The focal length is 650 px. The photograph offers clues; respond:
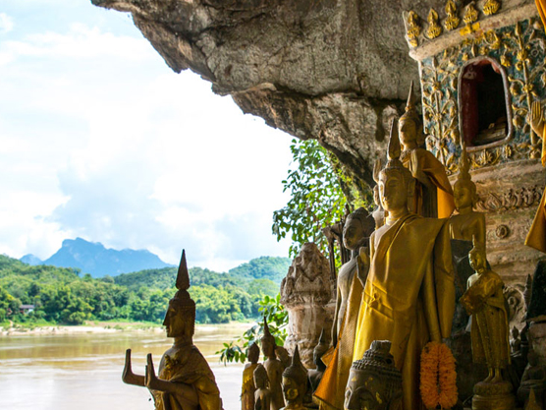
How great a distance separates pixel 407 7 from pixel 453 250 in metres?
6.68

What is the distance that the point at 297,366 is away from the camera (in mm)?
4099

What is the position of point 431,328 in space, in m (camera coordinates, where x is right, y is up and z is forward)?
(0.85, -0.66, 3.41)

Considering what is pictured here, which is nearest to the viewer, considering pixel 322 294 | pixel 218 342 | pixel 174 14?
pixel 322 294

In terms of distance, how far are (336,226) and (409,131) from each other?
1.16 m

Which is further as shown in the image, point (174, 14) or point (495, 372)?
point (174, 14)

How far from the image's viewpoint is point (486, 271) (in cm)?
363

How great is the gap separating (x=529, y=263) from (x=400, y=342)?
143 inches

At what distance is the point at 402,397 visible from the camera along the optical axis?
3.23 m

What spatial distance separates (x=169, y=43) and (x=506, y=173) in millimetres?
6803

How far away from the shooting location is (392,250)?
3.56 meters

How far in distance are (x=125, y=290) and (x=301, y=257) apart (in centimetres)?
1710

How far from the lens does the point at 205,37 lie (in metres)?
11.3

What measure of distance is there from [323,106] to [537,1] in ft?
17.1

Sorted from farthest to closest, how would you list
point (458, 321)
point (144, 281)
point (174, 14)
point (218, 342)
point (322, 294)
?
point (144, 281)
point (218, 342)
point (174, 14)
point (322, 294)
point (458, 321)

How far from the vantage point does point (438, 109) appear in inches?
305

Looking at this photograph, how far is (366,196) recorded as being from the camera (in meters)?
11.3

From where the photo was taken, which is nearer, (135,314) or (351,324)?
(351,324)

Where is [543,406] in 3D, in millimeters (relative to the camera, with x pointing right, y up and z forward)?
(1432, -1067, 3342)

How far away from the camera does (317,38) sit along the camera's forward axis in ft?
36.4

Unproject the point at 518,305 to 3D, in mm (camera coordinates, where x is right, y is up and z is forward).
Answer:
(2298, -937, 5916)

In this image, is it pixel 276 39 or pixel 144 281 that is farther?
pixel 144 281

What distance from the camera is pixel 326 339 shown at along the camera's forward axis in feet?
15.5
